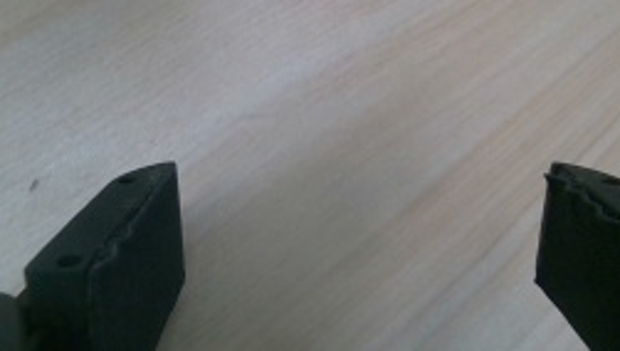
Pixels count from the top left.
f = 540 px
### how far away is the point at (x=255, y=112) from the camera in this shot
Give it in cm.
~12.8 cm

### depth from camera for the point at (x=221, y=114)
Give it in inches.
~4.9 in

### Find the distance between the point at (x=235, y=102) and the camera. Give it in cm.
~12.7 cm

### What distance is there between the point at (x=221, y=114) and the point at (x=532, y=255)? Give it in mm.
~88 mm

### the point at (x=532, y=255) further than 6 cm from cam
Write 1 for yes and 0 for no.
1

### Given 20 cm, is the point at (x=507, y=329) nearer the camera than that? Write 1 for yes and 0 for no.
1

